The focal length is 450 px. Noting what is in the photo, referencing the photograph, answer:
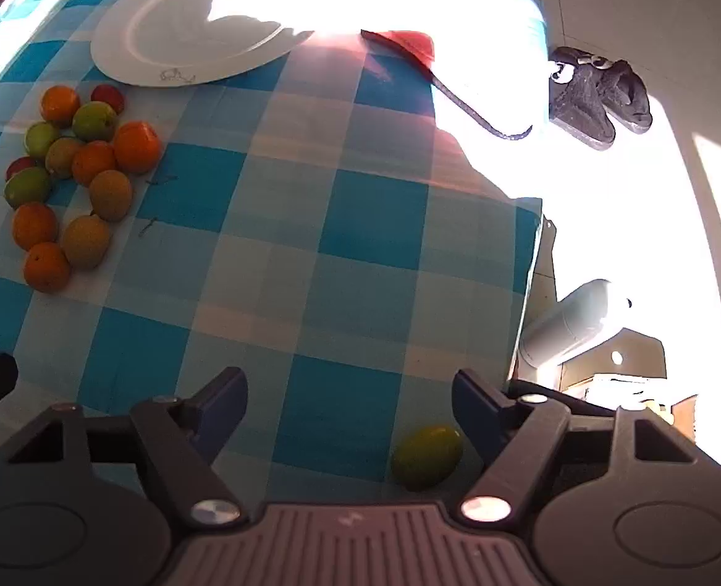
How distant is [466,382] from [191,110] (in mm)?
259

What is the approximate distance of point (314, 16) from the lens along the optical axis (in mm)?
315

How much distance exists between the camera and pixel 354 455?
0.221 meters

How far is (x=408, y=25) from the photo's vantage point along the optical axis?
307 millimetres

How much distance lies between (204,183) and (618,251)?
0.621 metres

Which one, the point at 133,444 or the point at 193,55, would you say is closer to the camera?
the point at 133,444

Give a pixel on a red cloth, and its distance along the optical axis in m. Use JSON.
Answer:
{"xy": [406, 39], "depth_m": 0.299}

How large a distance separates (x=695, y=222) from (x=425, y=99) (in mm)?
685

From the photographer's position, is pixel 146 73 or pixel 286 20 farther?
pixel 286 20

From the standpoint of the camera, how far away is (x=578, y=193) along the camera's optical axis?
666 millimetres

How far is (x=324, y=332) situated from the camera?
0.240 meters

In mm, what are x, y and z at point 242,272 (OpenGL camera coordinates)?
(-65, 11, -246)

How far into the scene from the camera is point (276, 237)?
255 mm

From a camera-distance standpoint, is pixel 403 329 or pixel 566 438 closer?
pixel 566 438

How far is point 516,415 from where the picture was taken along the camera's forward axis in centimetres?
10.0

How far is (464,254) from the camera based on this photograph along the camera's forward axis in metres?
0.260

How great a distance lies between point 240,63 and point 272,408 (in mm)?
229

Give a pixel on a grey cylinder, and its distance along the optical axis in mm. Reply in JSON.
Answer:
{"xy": [573, 323], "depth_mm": 447}

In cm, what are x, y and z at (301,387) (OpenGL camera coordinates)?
(-3.0, -4.8, -23.0)
